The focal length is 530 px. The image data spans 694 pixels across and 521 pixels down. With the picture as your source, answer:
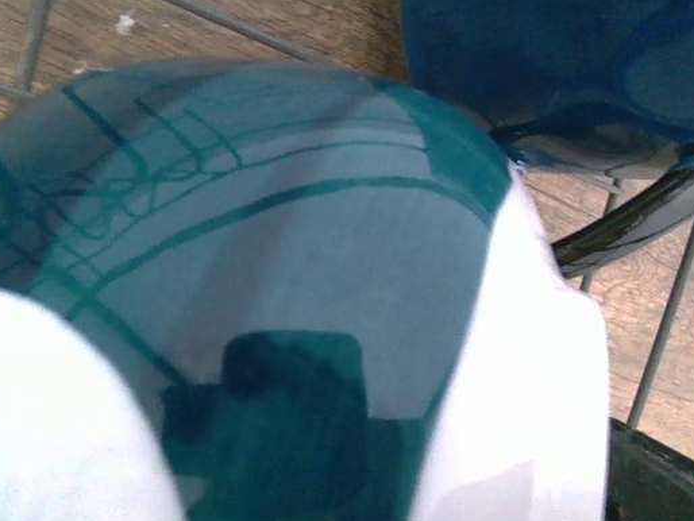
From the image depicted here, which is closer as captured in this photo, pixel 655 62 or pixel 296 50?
pixel 655 62

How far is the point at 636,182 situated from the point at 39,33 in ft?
0.78

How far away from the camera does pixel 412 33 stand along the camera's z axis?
0.481 feet

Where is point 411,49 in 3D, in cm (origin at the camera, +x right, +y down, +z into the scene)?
(1.8, -6.0, 14.9)

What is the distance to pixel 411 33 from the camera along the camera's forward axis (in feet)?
0.48

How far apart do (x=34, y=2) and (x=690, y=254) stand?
0.30 metres

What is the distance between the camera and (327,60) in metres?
0.15

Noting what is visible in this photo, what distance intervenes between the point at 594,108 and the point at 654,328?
209mm

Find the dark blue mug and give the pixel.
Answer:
(581, 27)

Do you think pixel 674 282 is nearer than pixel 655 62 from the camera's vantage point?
No

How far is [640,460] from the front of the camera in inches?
3.05

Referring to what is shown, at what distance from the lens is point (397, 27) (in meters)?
0.16

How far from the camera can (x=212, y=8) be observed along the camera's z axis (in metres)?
0.13

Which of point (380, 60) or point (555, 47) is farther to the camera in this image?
point (380, 60)

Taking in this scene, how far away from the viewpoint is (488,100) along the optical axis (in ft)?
0.44

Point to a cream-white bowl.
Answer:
(297, 270)

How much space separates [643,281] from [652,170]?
0.550ft

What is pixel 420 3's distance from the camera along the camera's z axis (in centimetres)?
14.1

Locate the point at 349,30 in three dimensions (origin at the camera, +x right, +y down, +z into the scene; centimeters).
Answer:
(0.1, -6.8, 15.4)
